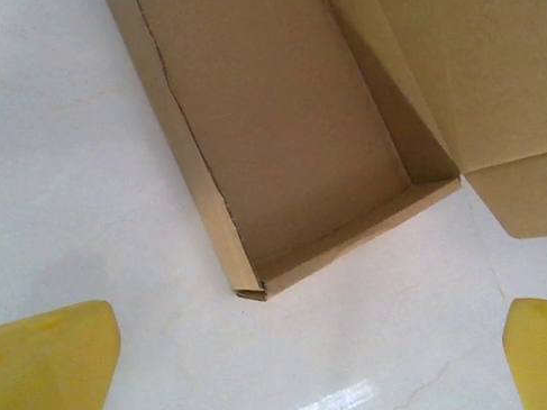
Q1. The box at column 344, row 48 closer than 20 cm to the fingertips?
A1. No.

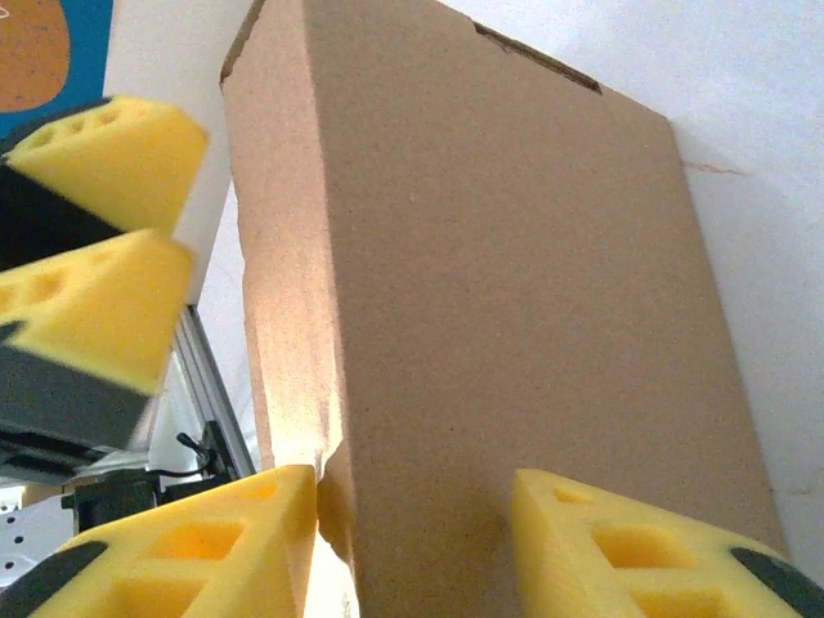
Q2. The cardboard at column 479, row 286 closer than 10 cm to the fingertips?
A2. Yes.

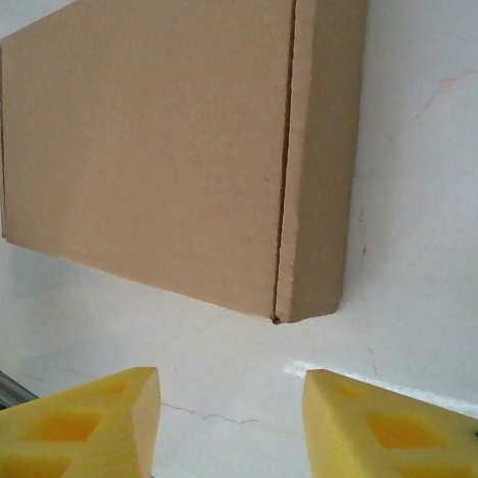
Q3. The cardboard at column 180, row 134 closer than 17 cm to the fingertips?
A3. Yes.

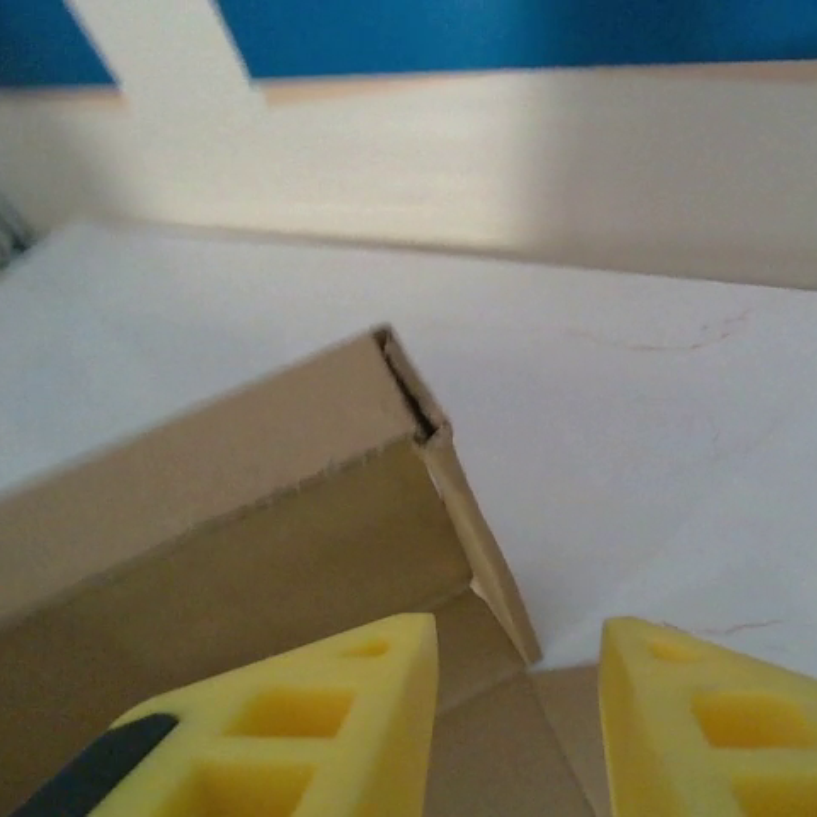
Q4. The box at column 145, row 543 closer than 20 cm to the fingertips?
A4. Yes.

